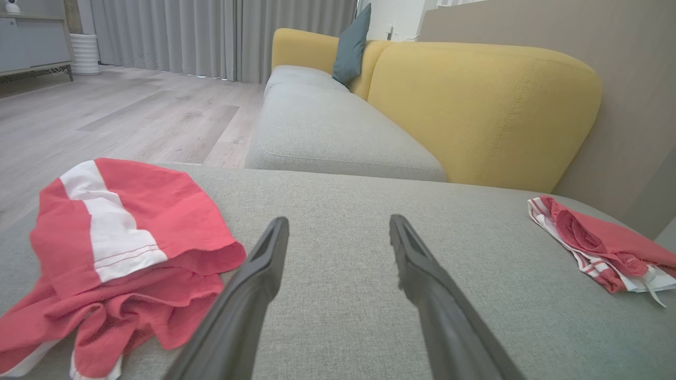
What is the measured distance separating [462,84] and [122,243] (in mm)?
868

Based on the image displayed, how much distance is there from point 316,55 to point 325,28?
103.9cm

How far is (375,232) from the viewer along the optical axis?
12.85 inches

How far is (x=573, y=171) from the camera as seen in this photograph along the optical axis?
732 millimetres

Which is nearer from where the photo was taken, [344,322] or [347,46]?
[344,322]

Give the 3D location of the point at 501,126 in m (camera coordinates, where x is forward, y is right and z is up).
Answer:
(0.638, 0.409, 0.188)

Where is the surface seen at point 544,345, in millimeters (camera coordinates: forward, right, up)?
(232, 192, -135)

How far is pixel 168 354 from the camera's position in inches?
6.99

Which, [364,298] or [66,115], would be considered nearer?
[364,298]

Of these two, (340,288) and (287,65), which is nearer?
(340,288)

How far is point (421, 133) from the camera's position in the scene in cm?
95.6

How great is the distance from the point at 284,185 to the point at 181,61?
3.671 m

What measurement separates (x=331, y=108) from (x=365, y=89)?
0.796 metres

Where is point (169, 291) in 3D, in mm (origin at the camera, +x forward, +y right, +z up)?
(203, -136, -73)

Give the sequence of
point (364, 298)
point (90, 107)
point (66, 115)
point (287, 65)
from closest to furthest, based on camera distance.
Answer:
point (364, 298) < point (66, 115) < point (90, 107) < point (287, 65)

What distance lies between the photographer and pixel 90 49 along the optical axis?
7.545ft

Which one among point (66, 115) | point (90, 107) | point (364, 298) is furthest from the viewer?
point (90, 107)

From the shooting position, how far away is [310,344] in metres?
0.201

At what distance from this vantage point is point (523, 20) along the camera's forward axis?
91.8 cm

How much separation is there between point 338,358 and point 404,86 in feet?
3.830

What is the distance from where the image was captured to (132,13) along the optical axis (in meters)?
2.764

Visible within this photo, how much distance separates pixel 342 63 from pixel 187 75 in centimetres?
238.6

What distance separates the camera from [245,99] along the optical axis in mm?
2491
